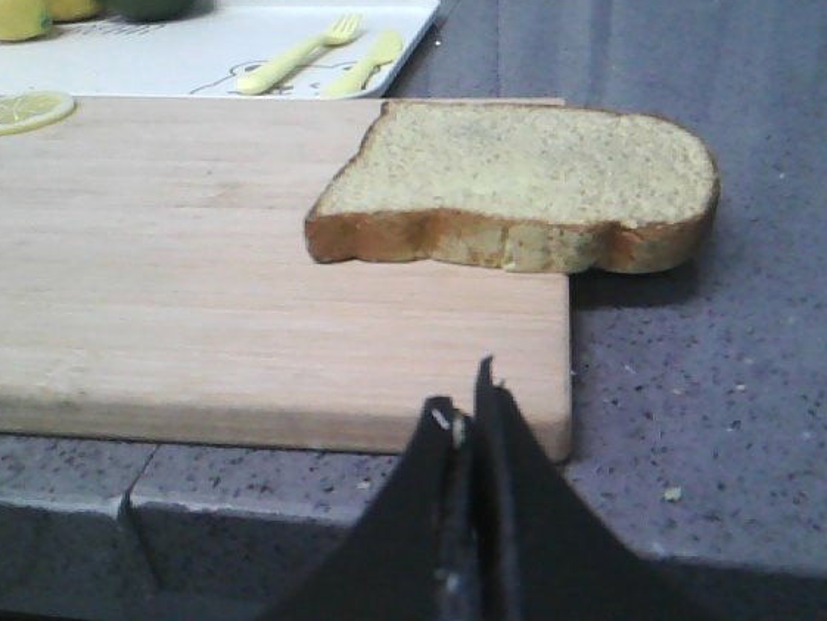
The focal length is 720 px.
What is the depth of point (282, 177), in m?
0.319
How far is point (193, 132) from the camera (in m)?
0.369
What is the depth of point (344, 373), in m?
0.205
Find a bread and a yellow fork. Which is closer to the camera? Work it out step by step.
Bread: pixel (512, 186), depth: about 26.2 cm
Yellow fork: pixel (252, 83), depth: about 45.6 cm
Depths: 26.2 < 45.6
Answer: bread
